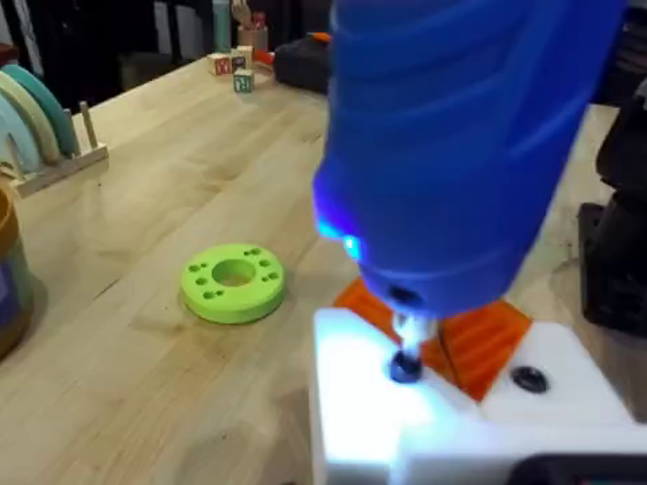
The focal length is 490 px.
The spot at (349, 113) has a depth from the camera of 0.099 metres.
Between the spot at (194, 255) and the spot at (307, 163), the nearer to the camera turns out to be the spot at (194, 255).
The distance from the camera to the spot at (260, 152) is 0.649 metres.
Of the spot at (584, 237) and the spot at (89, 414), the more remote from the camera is the spot at (584, 237).
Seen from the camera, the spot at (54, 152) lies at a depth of 0.547 metres.
